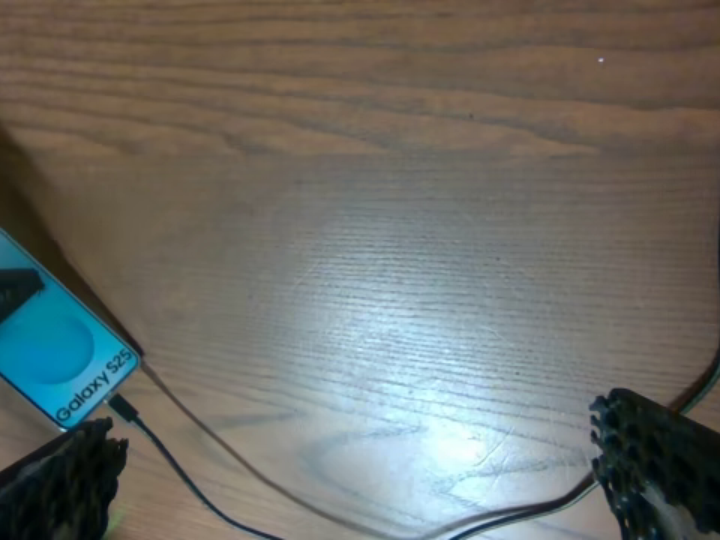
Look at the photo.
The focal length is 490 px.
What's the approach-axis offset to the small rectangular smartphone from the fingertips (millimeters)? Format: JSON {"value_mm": 211}
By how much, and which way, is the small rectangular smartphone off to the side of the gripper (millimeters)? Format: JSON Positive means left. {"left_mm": 200}
